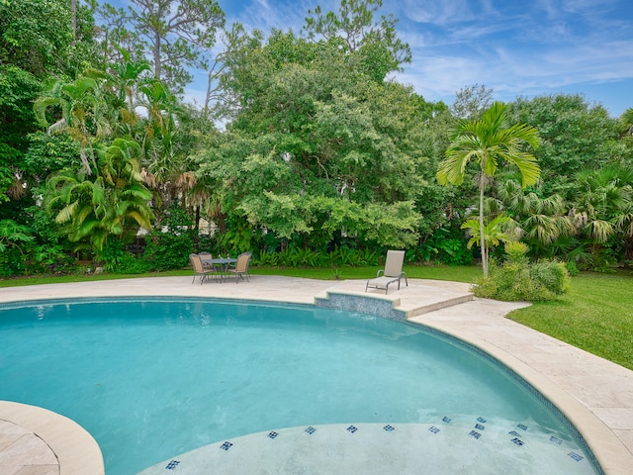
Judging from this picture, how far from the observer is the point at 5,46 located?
12.7 metres

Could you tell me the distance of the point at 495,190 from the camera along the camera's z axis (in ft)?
52.9

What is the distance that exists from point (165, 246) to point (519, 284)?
13561mm

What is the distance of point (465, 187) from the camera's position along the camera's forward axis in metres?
16.8

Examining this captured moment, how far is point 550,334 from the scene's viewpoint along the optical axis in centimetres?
624

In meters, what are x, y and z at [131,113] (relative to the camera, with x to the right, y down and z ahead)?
(-7.96, -5.33, 14.35)

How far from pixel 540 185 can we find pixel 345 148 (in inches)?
390

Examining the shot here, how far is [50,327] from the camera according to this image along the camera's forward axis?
8.00 metres

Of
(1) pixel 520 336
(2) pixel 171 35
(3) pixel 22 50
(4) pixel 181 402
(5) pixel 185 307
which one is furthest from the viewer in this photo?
(2) pixel 171 35

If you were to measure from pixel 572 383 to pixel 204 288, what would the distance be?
31.0 ft

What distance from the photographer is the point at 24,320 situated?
27.6ft

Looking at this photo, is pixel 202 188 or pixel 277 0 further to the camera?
pixel 277 0

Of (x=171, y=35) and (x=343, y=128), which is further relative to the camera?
(x=171, y=35)

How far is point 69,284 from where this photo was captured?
11.6 metres

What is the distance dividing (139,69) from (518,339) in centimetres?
1675

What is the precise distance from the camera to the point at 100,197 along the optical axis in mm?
12453

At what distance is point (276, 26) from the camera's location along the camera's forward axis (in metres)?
15.1

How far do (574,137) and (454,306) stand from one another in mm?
12808

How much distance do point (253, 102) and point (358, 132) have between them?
5.28 meters

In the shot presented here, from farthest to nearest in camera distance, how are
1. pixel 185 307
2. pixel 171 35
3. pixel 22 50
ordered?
pixel 171 35 > pixel 22 50 > pixel 185 307

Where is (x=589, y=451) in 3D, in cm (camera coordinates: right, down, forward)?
(255, 200, 312)

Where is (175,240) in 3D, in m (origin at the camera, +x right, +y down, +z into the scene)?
(-6.34, 0.16, 15.05)

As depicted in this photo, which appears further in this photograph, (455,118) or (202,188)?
(455,118)
